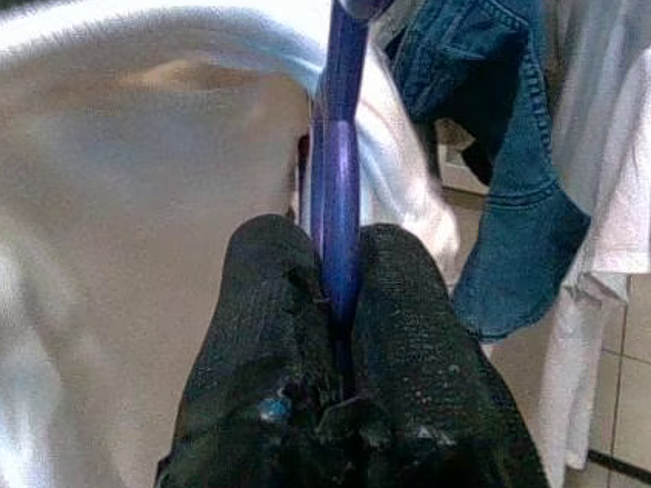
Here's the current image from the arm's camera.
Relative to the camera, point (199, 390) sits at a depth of sixty-three millimetres.
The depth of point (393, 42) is five hundred fifty-six millimetres.
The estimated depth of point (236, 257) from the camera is eighty-three millimetres.
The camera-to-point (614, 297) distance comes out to four hundred eighty-eight millimetres.
